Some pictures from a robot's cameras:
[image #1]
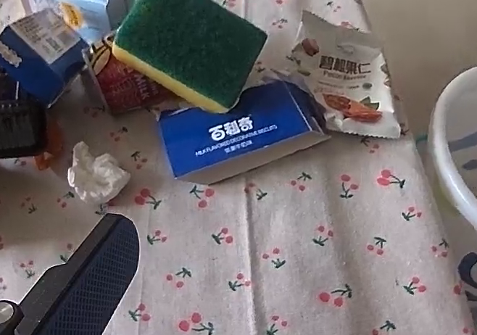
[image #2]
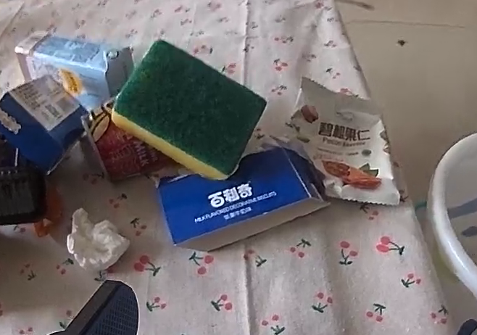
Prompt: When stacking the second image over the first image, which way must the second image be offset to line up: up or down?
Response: Up

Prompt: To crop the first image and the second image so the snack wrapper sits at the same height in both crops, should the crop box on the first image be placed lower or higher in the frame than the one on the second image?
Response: Higher

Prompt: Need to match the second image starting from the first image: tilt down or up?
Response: Up

